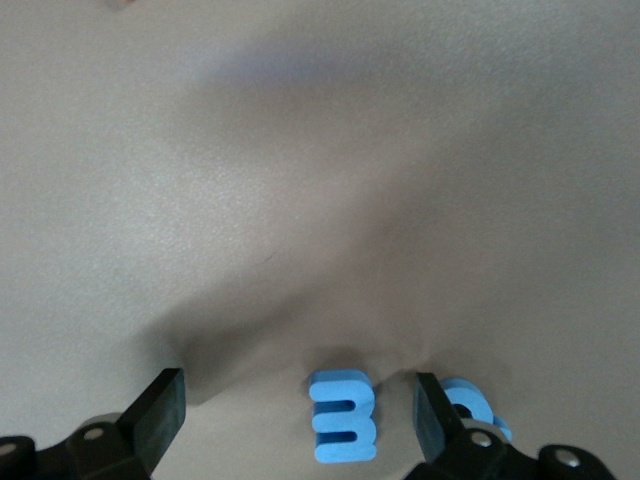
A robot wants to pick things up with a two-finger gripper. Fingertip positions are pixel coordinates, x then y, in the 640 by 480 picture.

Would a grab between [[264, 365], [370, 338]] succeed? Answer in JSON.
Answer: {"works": false, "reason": "misses"}

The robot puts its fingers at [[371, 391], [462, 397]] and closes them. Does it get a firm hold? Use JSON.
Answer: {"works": false, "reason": "finger_hits_object"}

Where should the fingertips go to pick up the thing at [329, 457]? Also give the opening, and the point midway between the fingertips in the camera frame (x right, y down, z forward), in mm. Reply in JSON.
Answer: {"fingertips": [[282, 414], [400, 410]], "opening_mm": 46, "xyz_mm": [7, 66, 152]}

